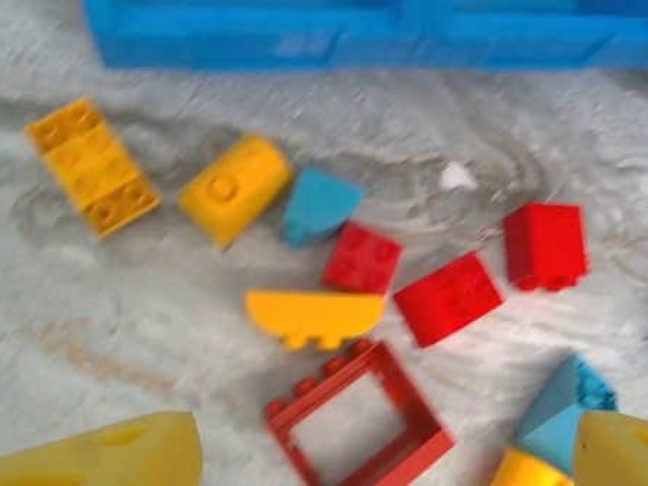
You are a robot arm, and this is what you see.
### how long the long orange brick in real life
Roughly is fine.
62 mm end to end.

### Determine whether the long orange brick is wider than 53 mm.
No.

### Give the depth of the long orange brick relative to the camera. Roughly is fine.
Estimated at 260 mm.

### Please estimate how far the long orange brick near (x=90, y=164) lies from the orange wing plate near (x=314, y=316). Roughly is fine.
About 125 mm apart.

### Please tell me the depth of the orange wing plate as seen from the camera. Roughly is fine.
I'd say 253 mm.

